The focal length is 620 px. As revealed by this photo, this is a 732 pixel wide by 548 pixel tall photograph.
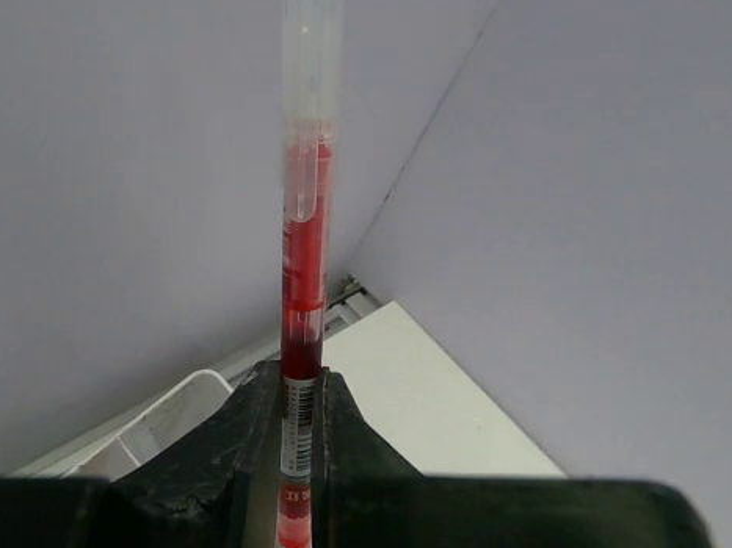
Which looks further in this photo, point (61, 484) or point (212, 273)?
point (212, 273)

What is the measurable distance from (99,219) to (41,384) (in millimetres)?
121

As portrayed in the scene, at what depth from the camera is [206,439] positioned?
0.311 ft

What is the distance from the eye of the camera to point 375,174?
1.575 ft

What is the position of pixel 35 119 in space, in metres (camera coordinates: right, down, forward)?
(-0.116, -0.054, 0.210)

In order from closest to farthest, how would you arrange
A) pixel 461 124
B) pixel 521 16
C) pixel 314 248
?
pixel 314 248
pixel 521 16
pixel 461 124

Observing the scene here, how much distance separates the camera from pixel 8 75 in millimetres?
192

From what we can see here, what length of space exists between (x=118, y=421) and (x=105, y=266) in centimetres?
16.5

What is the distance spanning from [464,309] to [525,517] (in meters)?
0.495

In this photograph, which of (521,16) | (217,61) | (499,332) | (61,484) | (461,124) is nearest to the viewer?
(61,484)

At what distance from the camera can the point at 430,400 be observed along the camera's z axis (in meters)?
0.507

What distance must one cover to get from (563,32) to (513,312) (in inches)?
8.00

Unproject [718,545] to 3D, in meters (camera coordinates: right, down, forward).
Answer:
(0.254, 0.196, 0.446)

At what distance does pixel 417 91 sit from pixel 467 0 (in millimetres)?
63

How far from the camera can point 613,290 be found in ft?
1.428

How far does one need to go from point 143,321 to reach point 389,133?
211 mm

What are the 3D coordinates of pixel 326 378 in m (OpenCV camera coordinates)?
(-0.009, 0.023, 0.135)

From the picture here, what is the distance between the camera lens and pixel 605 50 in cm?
39.0

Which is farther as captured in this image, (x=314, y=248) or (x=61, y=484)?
(x=314, y=248)

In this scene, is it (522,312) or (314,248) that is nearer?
(314,248)

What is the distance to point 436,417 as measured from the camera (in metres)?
0.496

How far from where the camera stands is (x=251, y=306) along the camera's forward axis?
47.1 centimetres

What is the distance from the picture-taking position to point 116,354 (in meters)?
0.370
